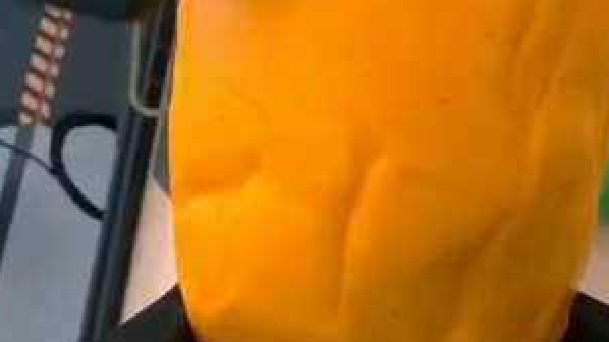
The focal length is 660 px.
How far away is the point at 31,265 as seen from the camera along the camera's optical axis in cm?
170.3

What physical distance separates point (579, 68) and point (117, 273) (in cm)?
46.1

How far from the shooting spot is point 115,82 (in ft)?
5.938

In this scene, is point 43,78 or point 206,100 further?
point 43,78

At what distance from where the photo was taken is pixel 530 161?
7.2 cm

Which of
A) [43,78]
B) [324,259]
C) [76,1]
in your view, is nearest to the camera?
[76,1]

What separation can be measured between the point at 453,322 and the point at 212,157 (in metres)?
0.035

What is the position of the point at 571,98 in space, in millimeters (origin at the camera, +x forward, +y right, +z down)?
(72, 29, -8)

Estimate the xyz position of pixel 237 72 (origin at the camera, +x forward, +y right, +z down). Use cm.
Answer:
(7.3, -0.7, -1.1)

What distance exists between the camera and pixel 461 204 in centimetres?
7.1

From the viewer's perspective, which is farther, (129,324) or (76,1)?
(129,324)

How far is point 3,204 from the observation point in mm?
1834

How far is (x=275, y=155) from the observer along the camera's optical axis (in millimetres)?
73

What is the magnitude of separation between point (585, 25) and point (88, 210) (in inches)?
65.02

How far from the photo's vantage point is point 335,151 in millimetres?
71

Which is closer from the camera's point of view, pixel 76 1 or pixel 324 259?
pixel 76 1

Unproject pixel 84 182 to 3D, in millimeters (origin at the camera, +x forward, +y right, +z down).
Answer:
(1684, -559, 30)

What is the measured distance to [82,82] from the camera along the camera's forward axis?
186.7 cm

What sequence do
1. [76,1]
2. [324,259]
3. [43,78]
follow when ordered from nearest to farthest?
[76,1]
[324,259]
[43,78]

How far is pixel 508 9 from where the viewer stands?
0.066 meters
